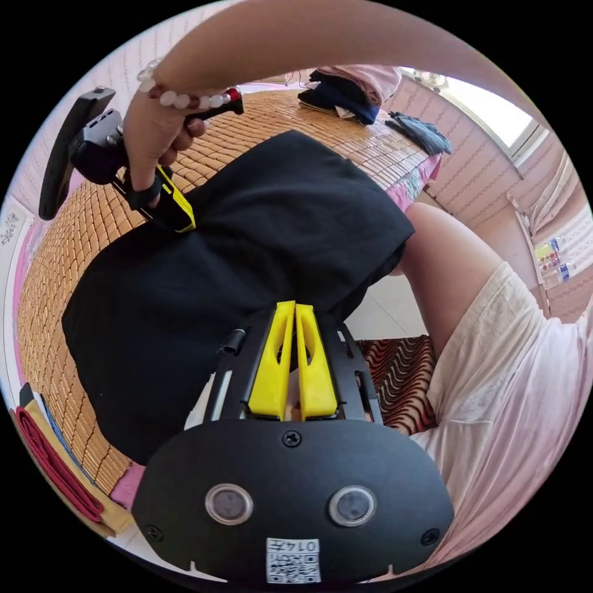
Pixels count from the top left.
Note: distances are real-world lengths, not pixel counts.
Work out how far the spot at pixel (403, 241) is from the spot at pixel (344, 197). Round it. Spell it out.
Ten centimetres

Range to the spot at pixel (437, 311)? Round it. Spell it out.
Twenty-two centimetres

is the camera less than 10 centimetres away from the spot at pixel (324, 399)
(Y/N)
Y

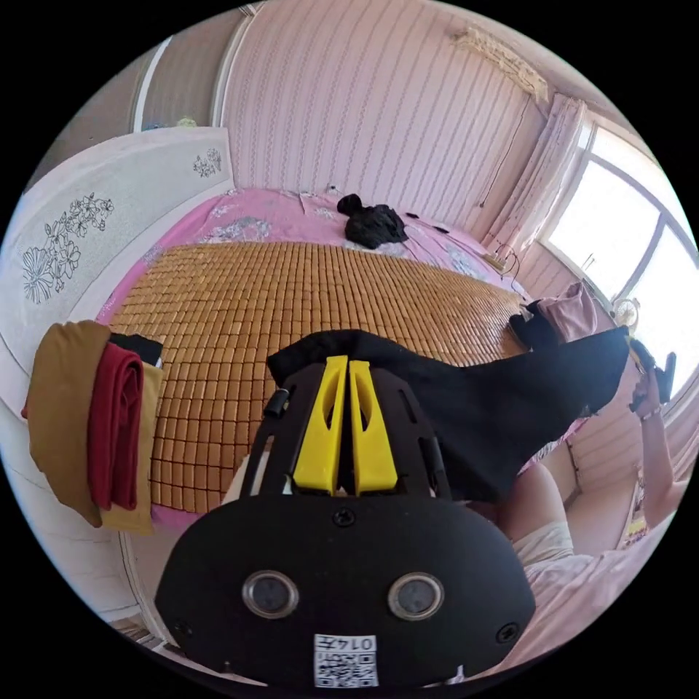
Work out how far the spot at pixel (243, 451) is from the spot at pixel (493, 282). Round it. Spell it out.
One hundred thirty-eight centimetres

Range to the spot at pixel (467, 252)? Round it. Spell it out.
One hundred twenty-one centimetres

is the camera less than 4.6 centimetres away from the spot at pixel (420, 425)
(Y/N)
N

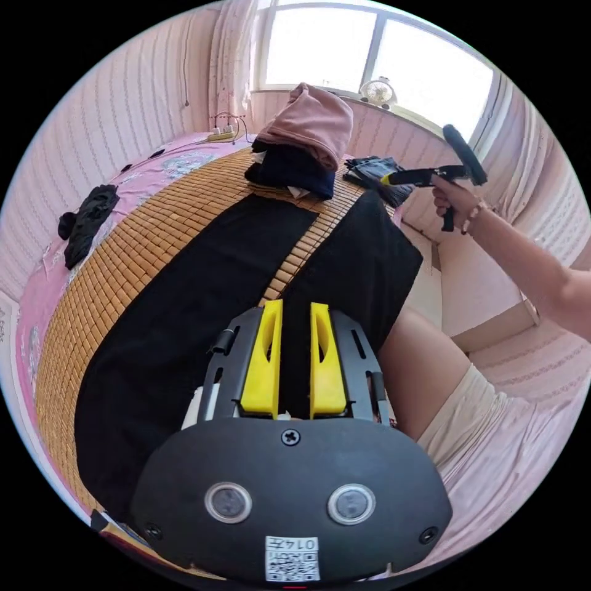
Work out how far the spot at pixel (326, 173) is from the spot at pixel (167, 333). Round it. Spell it out.
Fifty-five centimetres

Range to the spot at pixel (326, 173)? Round it. Spell it out.
Forty-two centimetres

is the camera less than 200 centimetres away from the spot at pixel (423, 246)
(Y/N)
Y

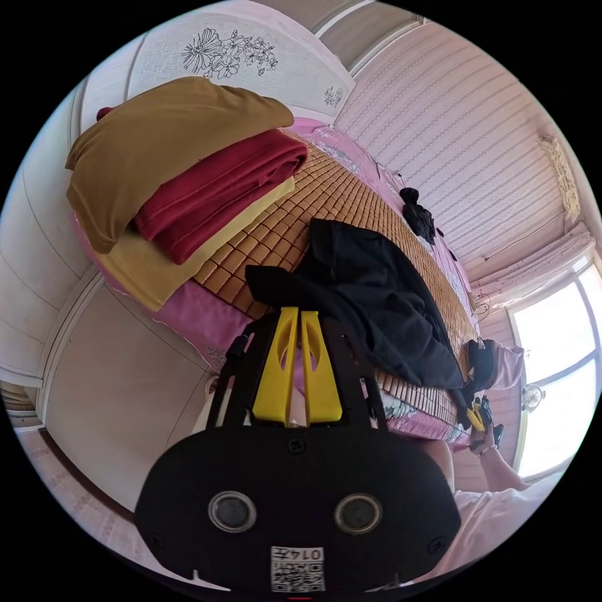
Work out how far the spot at pixel (211, 380) is from the spot at pixel (172, 426). Round it. Spell it out.
Twenty-five centimetres

Range to the spot at pixel (172, 426)? Round it. Spell it out.
Forty-three centimetres

is the camera less than 30 centimetres away from the spot at pixel (190, 260)
(Y/N)
Y

